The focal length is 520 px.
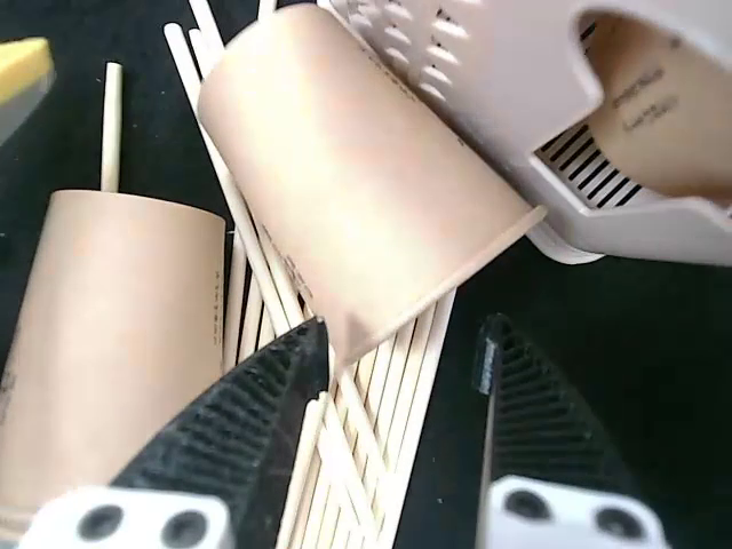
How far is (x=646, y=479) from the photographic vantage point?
194mm

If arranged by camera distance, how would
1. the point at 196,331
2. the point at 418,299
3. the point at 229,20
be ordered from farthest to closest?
the point at 229,20 > the point at 196,331 > the point at 418,299

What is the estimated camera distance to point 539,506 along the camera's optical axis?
0.077 meters

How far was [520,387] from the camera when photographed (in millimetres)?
105

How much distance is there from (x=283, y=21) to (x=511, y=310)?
0.125 metres

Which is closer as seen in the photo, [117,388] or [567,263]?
[117,388]

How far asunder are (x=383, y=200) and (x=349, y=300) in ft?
0.087

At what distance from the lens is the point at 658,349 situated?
0.627ft

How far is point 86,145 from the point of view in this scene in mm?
198

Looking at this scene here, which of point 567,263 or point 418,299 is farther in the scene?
point 567,263

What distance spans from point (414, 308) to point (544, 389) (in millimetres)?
34

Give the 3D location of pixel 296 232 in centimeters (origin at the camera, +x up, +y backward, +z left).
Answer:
(0.9, -13.9, 1.7)

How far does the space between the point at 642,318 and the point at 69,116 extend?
227 mm

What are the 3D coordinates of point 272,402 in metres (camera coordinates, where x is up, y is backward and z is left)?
(-0.027, -0.105, 0.018)

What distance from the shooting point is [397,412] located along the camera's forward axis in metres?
0.195

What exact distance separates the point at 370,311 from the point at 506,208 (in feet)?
0.137

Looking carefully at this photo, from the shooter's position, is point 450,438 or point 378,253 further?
point 450,438

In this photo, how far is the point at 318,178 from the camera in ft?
0.434

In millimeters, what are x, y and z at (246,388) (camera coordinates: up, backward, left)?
(-25, -107, 23)

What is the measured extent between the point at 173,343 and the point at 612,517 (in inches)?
4.81

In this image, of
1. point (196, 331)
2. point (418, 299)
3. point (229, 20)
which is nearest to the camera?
point (418, 299)

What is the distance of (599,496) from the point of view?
0.253ft

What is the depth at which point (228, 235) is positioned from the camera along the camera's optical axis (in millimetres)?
197
